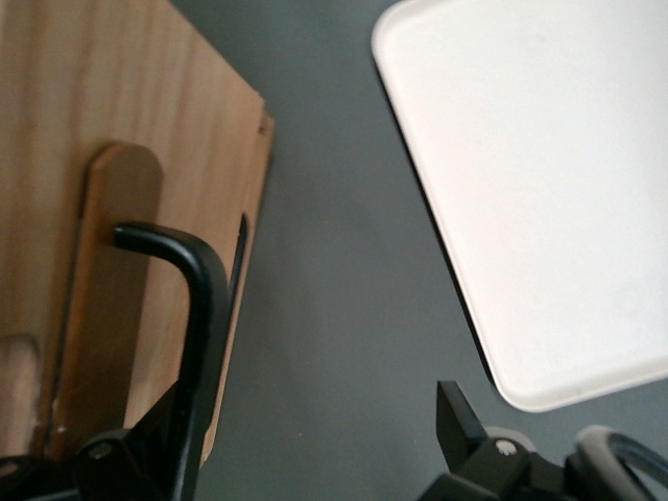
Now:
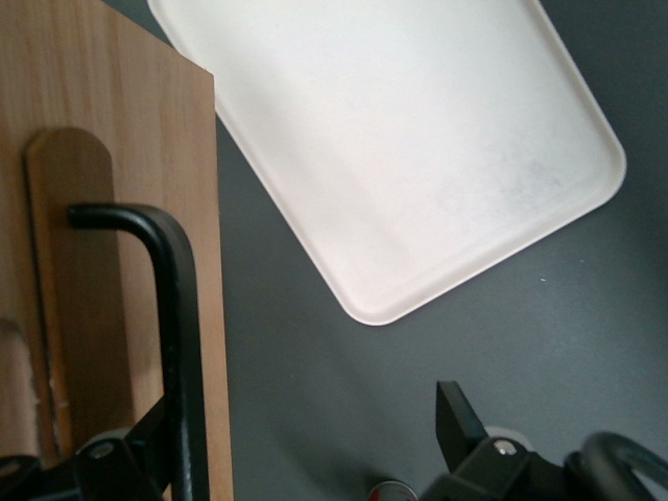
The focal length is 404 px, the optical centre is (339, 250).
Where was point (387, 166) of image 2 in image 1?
[573, 255]
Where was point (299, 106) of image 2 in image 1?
[498, 179]
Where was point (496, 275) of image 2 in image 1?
[657, 383]
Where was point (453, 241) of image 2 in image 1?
[621, 341]
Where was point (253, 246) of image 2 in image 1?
[412, 304]
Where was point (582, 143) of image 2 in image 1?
out of view
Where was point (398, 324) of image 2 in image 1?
[544, 411]
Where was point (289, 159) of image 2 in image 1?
[475, 227]
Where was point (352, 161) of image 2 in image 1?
[538, 243]
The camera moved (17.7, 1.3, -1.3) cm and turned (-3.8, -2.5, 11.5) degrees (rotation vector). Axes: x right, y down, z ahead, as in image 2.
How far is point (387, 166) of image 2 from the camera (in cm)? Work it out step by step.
Match in image 1: (573, 255)
Lens distortion: small
Corrected for the turn = (573, 255) rotated by (3.8, 2.5, -11.5) degrees = (592, 178)
Disparity in x = 592 - 387 = 205 px
Pixels from centre = 592 - 339 = 253 px
Depth = (focal length * move right - pixels from centre * move ahead) / disparity = (404 * 17.7 - 253 * (-1.3)) / 205 = (7150.8 - (-328.9)) / 205 = 7479.7 / 205 = 36.5 cm
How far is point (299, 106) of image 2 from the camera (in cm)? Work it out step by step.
Match in image 1: (498, 179)
Lens distortion: small
Corrected for the turn = (498, 179) rotated by (3.8, 2.5, -11.5) degrees = (501, 116)
Disparity in x = 501 - 299 = 202 px
Pixels from centre = 501 - 339 = 162 px
Depth = (focal length * move right - pixels from centre * move ahead) / disparity = (404 * 17.7 - 162 * (-1.3)) / 202 = (7150.8 - (-210.6)) / 202 = 7361.4 / 202 = 36.4 cm
